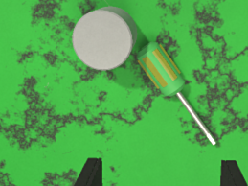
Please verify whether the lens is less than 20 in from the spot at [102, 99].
Yes.
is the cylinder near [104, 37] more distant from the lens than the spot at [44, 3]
No.
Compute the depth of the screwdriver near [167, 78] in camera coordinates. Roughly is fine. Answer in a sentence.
The screwdriver near [167, 78] sits about 10 in away.
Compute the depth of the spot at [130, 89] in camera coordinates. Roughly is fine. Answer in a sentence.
The spot at [130, 89] sits about 11 in away.
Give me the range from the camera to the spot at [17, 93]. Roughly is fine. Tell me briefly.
About 12 in from the camera.
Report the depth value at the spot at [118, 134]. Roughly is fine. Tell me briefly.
12 in from the camera.
